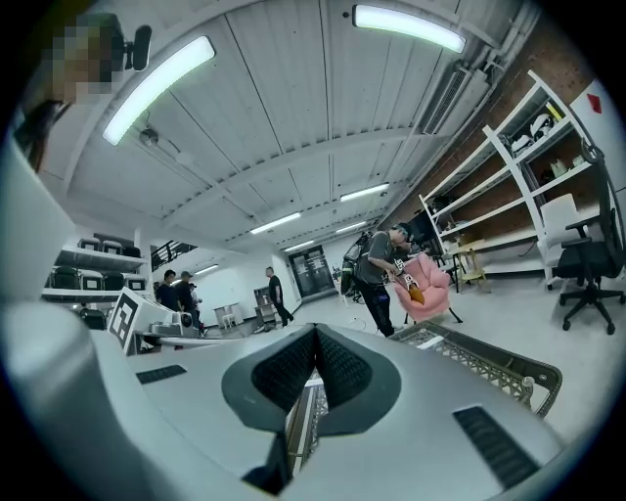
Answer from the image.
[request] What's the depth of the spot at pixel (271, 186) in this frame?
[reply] 2.69m
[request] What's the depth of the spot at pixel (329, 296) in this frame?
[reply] 5.47m
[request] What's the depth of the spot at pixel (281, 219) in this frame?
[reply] 3.25m
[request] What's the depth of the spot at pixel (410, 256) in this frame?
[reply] 4.15m
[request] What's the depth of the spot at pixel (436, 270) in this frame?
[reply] 1.55m
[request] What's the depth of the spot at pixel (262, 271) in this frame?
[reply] 4.77m
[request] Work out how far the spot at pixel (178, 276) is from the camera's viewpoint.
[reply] 4.25m
